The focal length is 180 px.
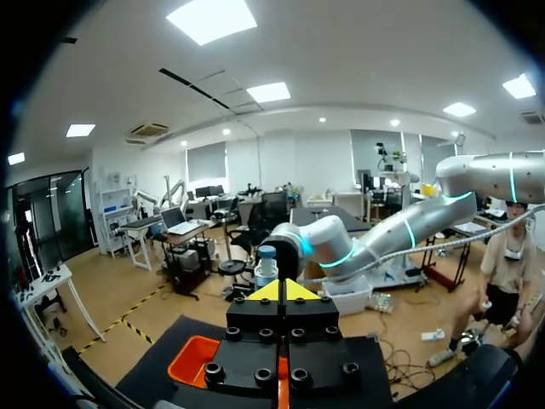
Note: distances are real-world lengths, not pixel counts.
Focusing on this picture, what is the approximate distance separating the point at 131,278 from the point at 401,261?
382.5cm

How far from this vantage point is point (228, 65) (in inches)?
59.45

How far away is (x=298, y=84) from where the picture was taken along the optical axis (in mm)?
2204

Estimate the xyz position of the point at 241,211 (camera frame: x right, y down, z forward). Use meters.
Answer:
(-0.863, -0.029, 3.892)

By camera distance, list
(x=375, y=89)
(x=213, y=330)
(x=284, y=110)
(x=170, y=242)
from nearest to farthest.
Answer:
1. (x=213, y=330)
2. (x=170, y=242)
3. (x=375, y=89)
4. (x=284, y=110)

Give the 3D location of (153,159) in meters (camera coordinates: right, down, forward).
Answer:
(-3.818, -1.602, 4.275)

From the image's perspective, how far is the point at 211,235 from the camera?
4002 mm

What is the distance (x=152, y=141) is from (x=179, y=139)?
33.85 inches

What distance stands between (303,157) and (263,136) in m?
1.314

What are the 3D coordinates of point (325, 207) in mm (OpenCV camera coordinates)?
(638, -80, 2531)

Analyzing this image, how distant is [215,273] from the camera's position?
7.591 feet

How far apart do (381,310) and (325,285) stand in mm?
616

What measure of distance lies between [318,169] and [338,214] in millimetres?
2963

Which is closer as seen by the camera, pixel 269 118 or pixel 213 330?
pixel 213 330

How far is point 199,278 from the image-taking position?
2188mm

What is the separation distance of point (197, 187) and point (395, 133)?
21.176 ft

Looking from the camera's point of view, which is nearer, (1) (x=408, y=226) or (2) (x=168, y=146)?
(1) (x=408, y=226)

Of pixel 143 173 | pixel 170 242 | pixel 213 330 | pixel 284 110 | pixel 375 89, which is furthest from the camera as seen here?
pixel 143 173

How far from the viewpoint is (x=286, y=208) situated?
9.762 feet

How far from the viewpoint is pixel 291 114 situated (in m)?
3.297

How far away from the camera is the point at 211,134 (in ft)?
13.354

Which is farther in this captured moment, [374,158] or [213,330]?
[374,158]

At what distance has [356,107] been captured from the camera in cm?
281.1
